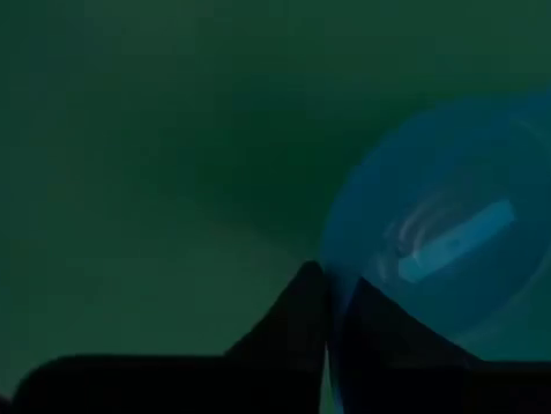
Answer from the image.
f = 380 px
Q1. I need to know which of the spot at pixel column 263, row 214 and the spot at pixel column 163, row 57 is farther from the camera.
A1. The spot at pixel column 263, row 214

Q2. Say the depth of the blue bowl at column 461, row 230.
A2. Around 13.0 centimetres

Q3. How far does the camera sit from the spot at pixel column 525, row 333?
A3. Around 14.3 centimetres

Q4. Find the depth of the spot at pixel column 528, row 311.
A4. Around 14.2 centimetres

Q5. Find the real distance, not the image one, between the spot at pixel column 263, row 214 and the spot at pixel column 528, row 311.
A5. Around 11.0 centimetres

Q6. distance camera the spot at pixel column 425, row 155
A6. Around 12.9 centimetres

Q7. I want to know how far the spot at pixel column 112, row 140 is from the camera.
A7. Around 13.1 centimetres

Q8. Tell me the distance from the camera to the spot at pixel column 155, row 219.
A8. Around 14.2 centimetres

